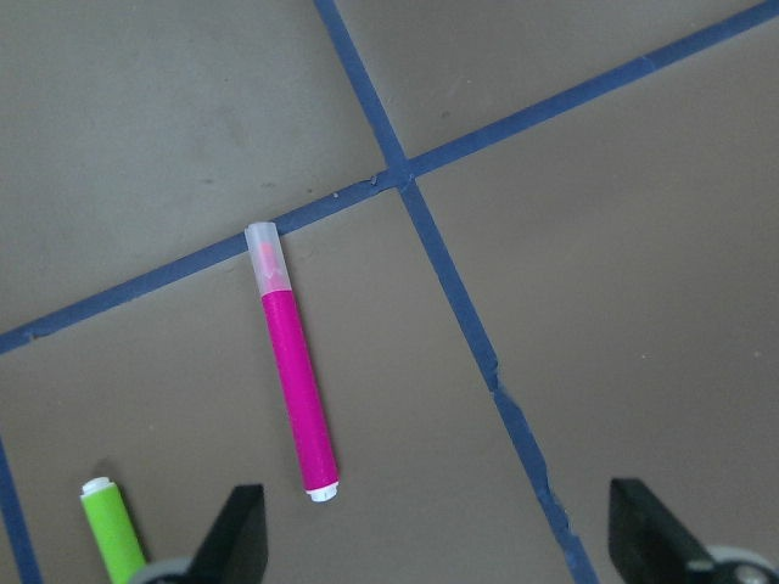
<question>Packing a shelf left to right in the order shown in the photo, does the pink pen at (293, 378) go in before or after the green pen at (112, 531)?
Options: after | before</question>
<answer>after</answer>
<question>Which direction word would guide someone correctly about where the pink pen at (293, 378) is relative to the green pen at (112, 531), right or left?
Options: left | right</question>
<answer>right</answer>
<question>Reading the image from its top edge downward, does the pink pen at (293, 378) come after the green pen at (112, 531)?
Options: no | yes</question>
<answer>no</answer>
